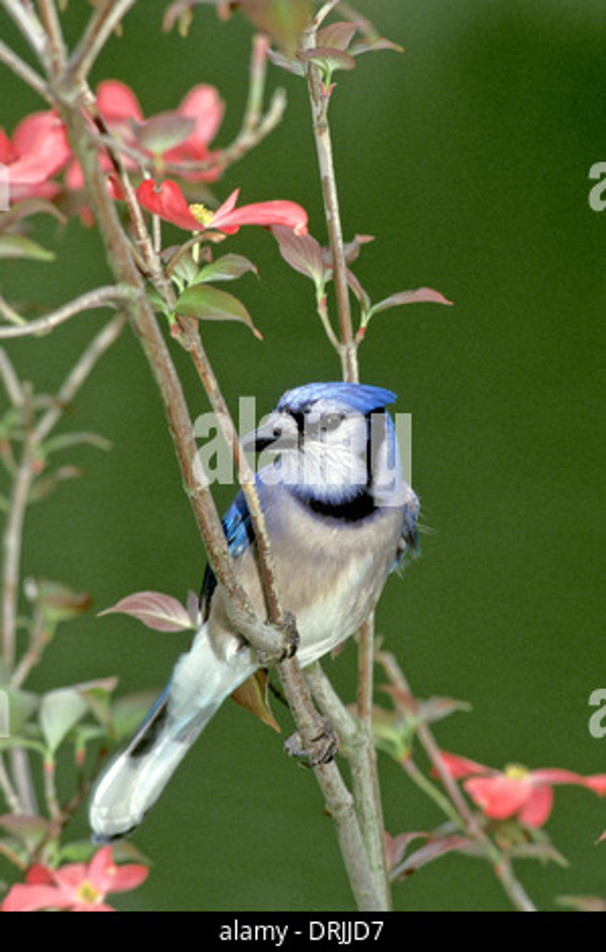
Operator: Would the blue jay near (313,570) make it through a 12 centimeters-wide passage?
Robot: yes
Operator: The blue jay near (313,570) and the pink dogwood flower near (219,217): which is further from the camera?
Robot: the blue jay
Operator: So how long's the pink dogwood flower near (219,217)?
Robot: 6.8 centimeters
